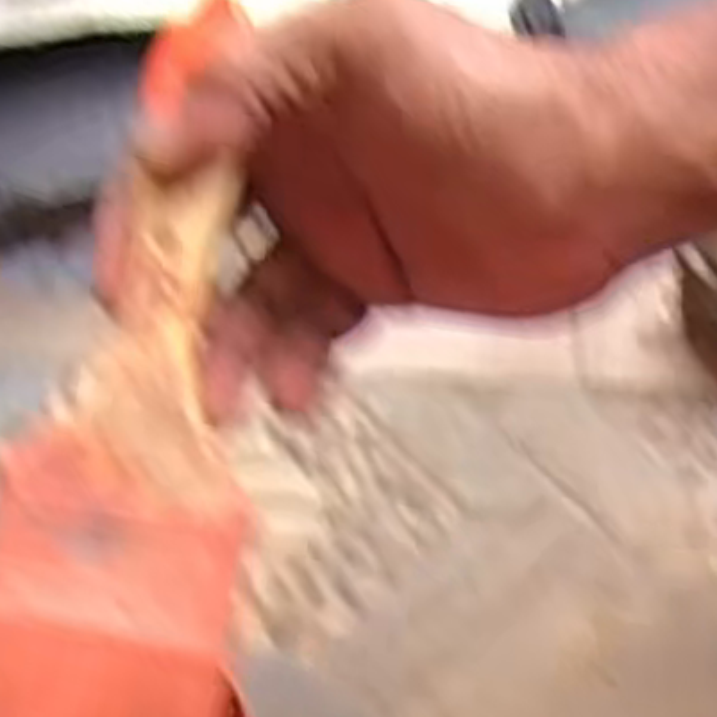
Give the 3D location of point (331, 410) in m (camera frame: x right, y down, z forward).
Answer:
(-0.011, 0.020, 0.541)

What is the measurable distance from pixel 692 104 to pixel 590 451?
0.748 feet

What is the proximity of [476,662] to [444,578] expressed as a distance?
0.033 metres

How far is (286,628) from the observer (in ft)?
1.660

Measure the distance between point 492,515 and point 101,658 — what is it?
226 millimetres

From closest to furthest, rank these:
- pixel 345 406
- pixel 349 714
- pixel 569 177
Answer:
pixel 569 177 < pixel 349 714 < pixel 345 406

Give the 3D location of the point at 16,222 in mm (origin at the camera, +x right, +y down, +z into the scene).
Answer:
(-134, -53, 530)

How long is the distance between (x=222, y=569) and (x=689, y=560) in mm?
242

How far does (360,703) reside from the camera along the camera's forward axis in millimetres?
490

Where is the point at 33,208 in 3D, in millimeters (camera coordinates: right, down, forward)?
(-126, -58, 525)

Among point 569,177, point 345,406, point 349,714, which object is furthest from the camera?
point 345,406

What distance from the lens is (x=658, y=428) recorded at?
1.776ft

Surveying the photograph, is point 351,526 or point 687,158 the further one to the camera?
point 351,526

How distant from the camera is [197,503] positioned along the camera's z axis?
0.334 m

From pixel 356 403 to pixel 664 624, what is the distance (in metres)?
0.140

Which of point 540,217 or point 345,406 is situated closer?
point 540,217

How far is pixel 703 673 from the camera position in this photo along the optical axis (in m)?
0.504

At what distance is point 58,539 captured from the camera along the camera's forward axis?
0.332 m

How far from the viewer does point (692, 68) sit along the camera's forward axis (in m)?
0.332

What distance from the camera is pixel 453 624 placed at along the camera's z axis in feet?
1.658

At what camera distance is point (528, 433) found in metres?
0.539

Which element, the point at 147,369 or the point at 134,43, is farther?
the point at 134,43

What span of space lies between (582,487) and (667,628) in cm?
6.0
